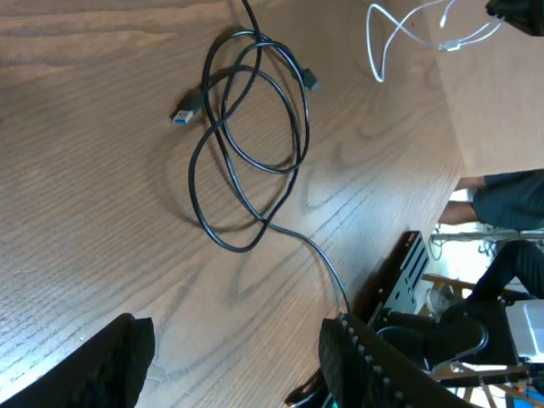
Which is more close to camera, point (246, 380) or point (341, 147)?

point (246, 380)

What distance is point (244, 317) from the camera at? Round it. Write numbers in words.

thirty-five centimetres

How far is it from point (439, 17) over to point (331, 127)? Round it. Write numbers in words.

forty-seven centimetres

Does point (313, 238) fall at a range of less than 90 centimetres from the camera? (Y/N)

Y

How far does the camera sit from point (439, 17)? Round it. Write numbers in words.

seventy-seven centimetres

